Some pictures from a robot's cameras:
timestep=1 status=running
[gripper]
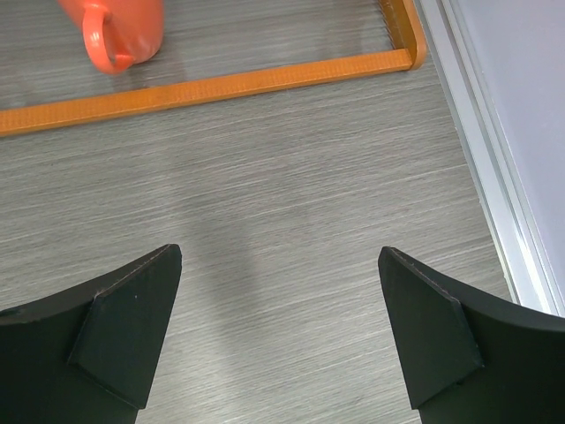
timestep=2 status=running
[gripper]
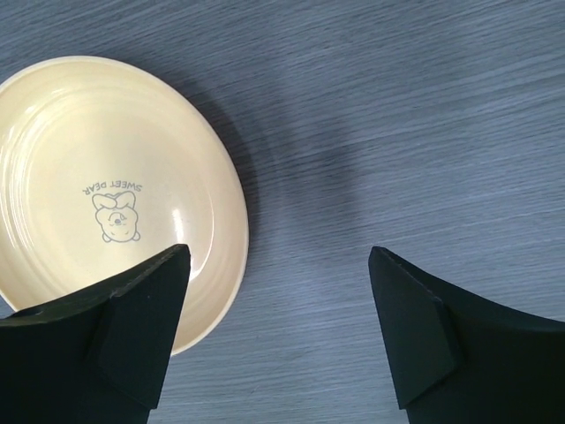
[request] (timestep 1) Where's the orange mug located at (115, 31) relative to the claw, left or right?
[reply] Confirmed: left.
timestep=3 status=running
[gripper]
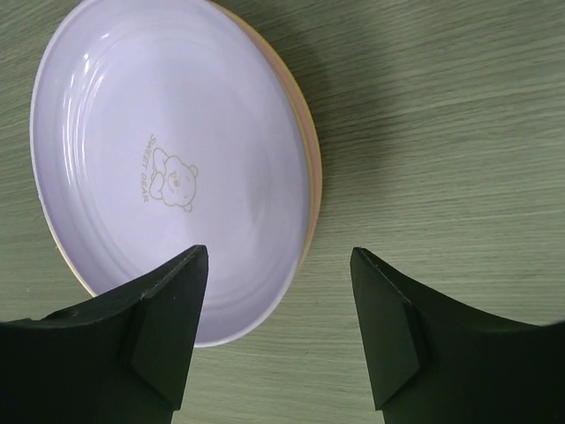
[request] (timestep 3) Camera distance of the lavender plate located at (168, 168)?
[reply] Approximately 22.2 cm.
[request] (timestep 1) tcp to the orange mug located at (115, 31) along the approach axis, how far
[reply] 18.5 cm or so.
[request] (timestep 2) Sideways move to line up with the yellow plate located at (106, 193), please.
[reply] For the yellow plate located at (106, 193): 11.4 cm to the left.
